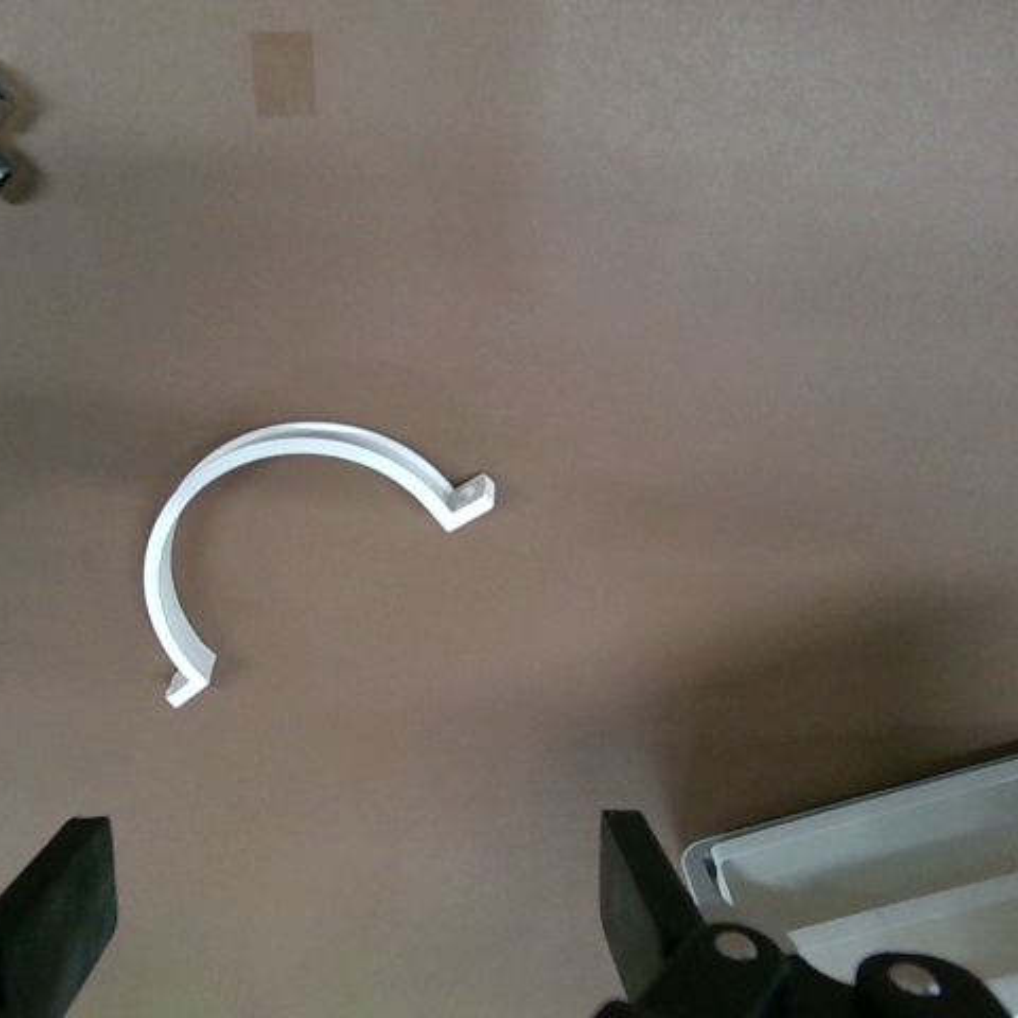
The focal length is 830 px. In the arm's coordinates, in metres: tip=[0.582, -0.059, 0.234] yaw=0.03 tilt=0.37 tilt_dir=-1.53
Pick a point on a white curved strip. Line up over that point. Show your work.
White curved strip: pixel (348, 444)
Going straight down, the gripper lands at: (386, 422)
Gap right in the image: about -0.016 m
Gap up in the image: about -0.004 m
Image right, in the arm's axes = (cos(yaw), sin(yaw)) = (cos(0.03), sin(0.03)) = (1.000, 0.030)
Image up, in the arm's axes = (-sin(yaw), cos(yaw)) = (-0.030, 1.000)
Move = gap right * image right + gap up * image up = -0.016 * (1.000, 0.030) + (-0.004) * (-0.030, 1.000) = (-0.016, -0.004) m
New position = tip + move = (0.582, -0.059) + (-0.016, -0.004) = (0.566, -0.063) m
Length of the move = sqrt((-0.016)^2 + (-0.004)^2) = 0.016 m
Lined up already (within 0.02 m)? 0.016 < 0.02, so yes
